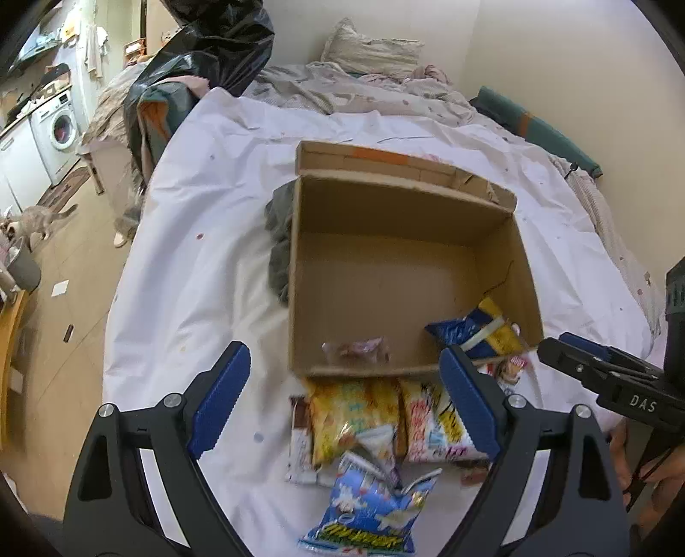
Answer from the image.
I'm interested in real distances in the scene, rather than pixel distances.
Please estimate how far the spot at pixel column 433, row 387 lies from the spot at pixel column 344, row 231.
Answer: approximately 21.4 centimetres
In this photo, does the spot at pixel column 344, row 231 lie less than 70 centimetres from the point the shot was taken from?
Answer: yes
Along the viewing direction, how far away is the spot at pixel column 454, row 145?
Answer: approximately 70.1 centimetres
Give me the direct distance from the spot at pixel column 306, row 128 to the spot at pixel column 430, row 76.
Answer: approximately 106.2 centimetres
